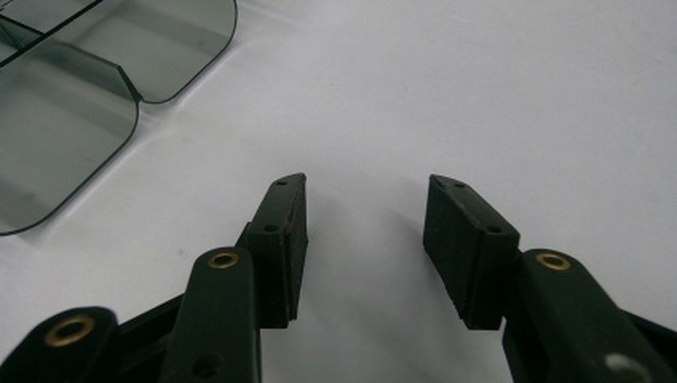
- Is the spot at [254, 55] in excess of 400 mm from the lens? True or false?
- false
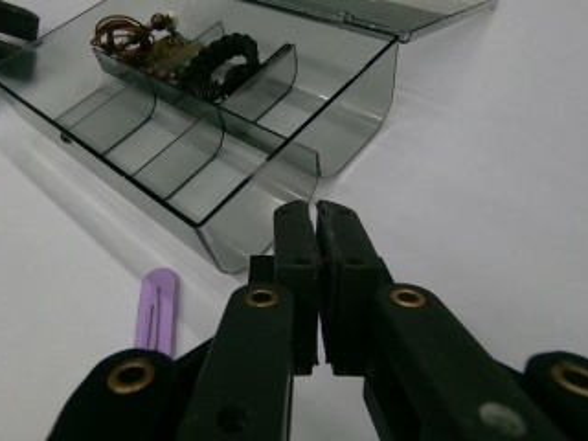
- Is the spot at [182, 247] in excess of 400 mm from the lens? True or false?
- false
